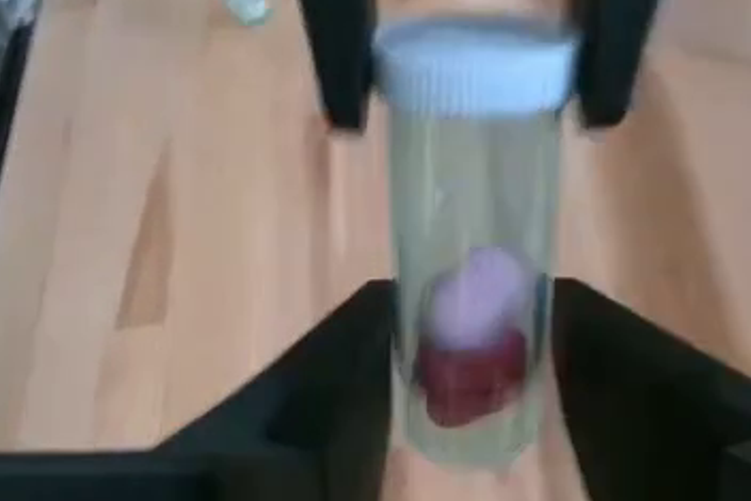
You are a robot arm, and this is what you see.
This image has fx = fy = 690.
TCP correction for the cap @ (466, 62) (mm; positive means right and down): (-5, -41)
